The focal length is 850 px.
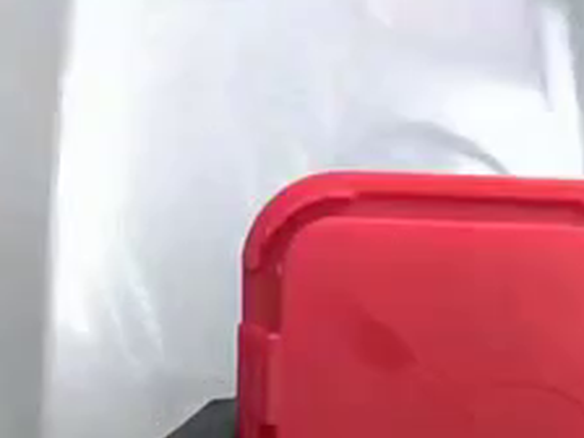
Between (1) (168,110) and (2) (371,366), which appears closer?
(2) (371,366)

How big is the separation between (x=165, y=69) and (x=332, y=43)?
40 millimetres

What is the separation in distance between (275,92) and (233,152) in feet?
0.056

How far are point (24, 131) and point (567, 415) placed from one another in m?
0.154

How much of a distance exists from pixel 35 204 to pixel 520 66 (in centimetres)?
11.8

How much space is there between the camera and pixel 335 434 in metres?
0.099

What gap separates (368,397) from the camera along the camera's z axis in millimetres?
99

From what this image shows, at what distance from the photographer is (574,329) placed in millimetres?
96

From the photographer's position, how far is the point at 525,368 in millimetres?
97

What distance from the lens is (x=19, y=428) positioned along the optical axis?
0.658 ft

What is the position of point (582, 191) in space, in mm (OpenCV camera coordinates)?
(34, -3, 97)

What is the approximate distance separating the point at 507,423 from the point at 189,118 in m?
0.128

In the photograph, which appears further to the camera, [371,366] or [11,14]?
[11,14]

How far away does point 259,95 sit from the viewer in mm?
204

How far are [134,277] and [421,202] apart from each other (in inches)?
4.52

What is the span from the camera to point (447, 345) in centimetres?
9.8

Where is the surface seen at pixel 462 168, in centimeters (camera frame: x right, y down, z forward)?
(4.0, -1.2, 19.8)

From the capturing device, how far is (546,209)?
98mm

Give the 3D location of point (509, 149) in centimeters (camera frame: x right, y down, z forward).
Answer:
(5.1, -1.6, 19.8)

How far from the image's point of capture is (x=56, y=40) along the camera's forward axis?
0.210 meters
